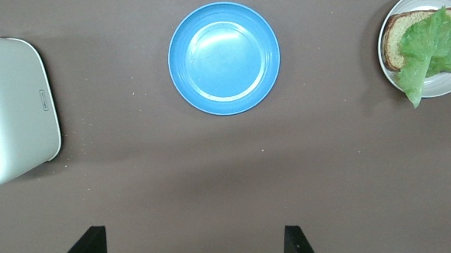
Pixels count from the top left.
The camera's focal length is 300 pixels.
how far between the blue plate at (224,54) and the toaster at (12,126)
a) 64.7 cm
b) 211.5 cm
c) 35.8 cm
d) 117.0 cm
c
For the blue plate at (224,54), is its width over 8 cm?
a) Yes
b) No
a
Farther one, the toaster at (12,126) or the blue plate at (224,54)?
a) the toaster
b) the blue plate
b
